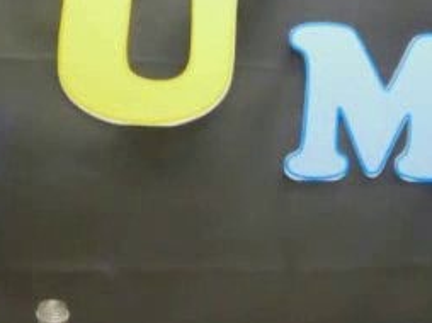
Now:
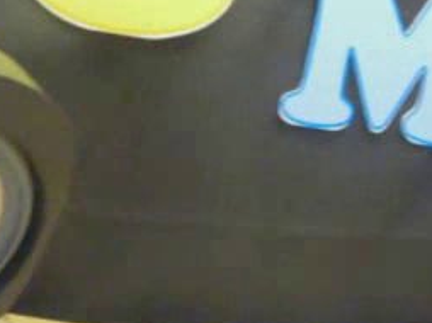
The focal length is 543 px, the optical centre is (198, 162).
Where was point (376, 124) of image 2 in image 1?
[371, 170]
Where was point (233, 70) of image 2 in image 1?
[244, 138]
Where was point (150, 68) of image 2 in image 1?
[176, 146]
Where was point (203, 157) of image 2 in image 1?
[227, 212]
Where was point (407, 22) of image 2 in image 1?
[386, 78]
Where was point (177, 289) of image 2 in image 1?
[221, 322]
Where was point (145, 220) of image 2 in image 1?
[187, 267]
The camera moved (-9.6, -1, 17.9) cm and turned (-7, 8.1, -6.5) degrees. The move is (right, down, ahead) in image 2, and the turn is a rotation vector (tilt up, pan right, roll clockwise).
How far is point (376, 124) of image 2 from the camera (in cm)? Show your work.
Match in image 1: (371, 170)
Lens distortion: too large to triangulate
Estimated depth ~ 81.4 cm
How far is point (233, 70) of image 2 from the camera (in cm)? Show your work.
Match in image 1: (244, 138)
Lens distortion: too large to triangulate
Estimated depth ~ 75.8 cm
